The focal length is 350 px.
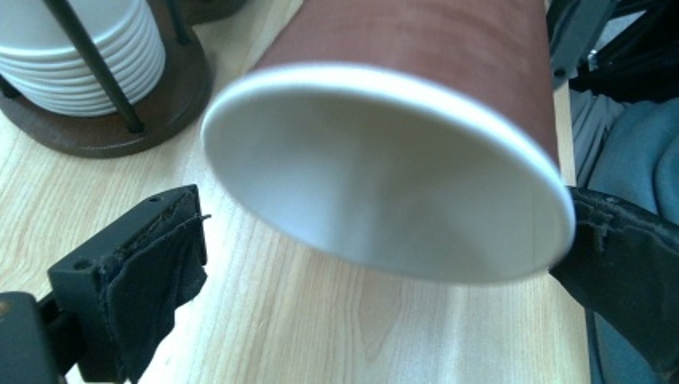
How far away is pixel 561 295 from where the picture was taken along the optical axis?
0.209m

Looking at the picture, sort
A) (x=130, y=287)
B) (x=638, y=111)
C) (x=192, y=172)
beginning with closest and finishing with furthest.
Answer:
(x=130, y=287)
(x=192, y=172)
(x=638, y=111)

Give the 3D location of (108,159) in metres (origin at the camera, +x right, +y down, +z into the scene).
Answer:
(-0.126, -0.018, 0.188)

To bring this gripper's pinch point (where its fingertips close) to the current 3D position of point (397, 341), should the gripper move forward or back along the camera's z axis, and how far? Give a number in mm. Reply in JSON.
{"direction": "forward", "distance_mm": 69}

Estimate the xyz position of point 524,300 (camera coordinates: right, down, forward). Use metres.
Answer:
(0.109, 0.064, 0.204)

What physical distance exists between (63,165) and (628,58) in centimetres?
44.0

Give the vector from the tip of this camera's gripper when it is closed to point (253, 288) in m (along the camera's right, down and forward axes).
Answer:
(-0.054, 0.042, 0.065)

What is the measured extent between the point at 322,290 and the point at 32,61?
165 mm

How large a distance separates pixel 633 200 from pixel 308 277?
0.699 feet

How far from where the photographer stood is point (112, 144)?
0.181 meters

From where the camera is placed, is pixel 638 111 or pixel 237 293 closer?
pixel 237 293

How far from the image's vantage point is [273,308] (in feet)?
0.580

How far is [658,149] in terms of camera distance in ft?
0.779

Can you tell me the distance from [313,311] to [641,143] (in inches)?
10.05

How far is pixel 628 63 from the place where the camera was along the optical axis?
0.307 metres

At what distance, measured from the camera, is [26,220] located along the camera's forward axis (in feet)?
0.558

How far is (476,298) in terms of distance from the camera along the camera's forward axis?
0.652 feet

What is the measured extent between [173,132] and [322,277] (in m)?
0.118

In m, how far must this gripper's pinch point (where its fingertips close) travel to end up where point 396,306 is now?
0.096

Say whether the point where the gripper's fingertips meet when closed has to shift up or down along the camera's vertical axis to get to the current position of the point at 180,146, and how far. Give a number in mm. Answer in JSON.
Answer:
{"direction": "up", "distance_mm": 34}

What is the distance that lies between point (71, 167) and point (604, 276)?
22.8 cm

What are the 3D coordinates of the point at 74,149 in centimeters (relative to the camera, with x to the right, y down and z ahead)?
(-13.7, -2.2, 17.8)

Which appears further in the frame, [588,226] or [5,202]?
[5,202]

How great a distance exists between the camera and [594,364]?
19.7 centimetres

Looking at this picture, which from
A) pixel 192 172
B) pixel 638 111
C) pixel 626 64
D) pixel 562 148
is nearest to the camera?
pixel 192 172

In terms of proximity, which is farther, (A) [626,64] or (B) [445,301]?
(A) [626,64]

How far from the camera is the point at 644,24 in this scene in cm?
31.1
